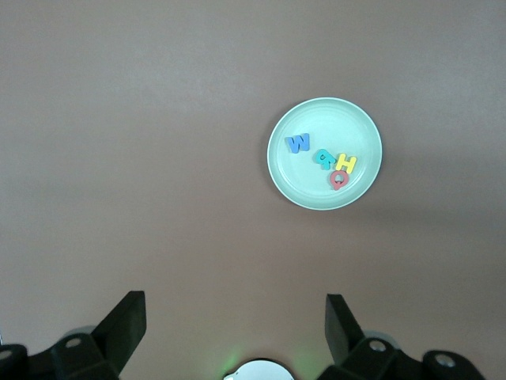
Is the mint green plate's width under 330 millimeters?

Yes.

